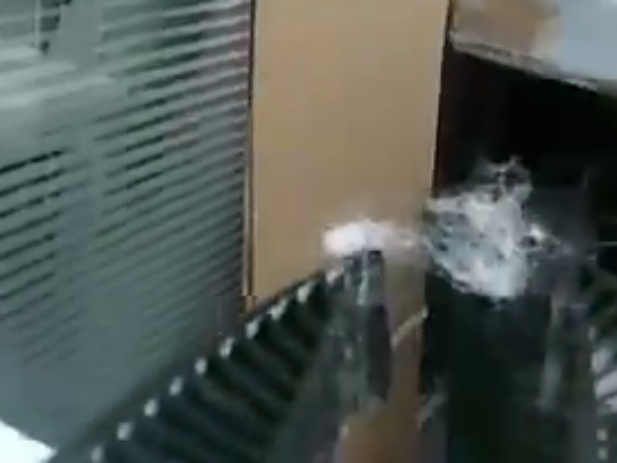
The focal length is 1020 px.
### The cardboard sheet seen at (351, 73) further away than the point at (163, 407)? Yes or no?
Yes

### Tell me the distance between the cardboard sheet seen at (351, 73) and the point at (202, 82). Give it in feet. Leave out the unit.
0.7

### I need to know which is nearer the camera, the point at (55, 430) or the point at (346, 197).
point at (55, 430)

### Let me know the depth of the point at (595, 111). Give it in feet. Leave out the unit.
4.8

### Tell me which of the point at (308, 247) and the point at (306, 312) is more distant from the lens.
point at (308, 247)

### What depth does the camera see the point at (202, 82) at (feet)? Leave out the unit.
3.7

